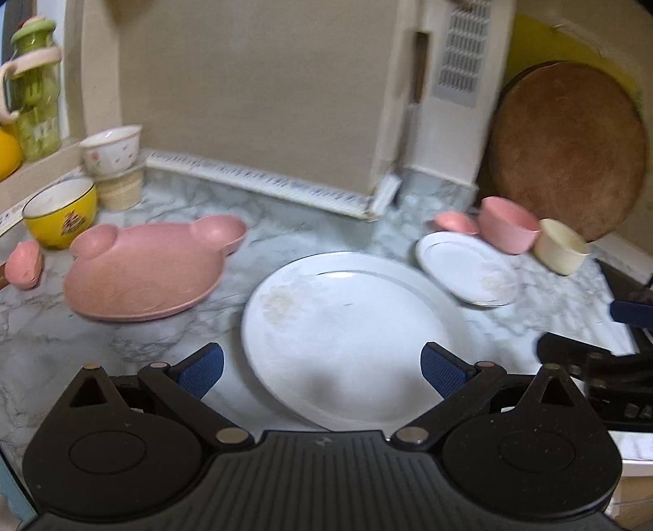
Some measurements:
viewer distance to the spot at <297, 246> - 39.5 cm
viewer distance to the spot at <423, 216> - 51.1 cm
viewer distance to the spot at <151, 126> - 42.1 cm
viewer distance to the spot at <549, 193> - 46.0 cm
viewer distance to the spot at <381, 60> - 26.3 cm
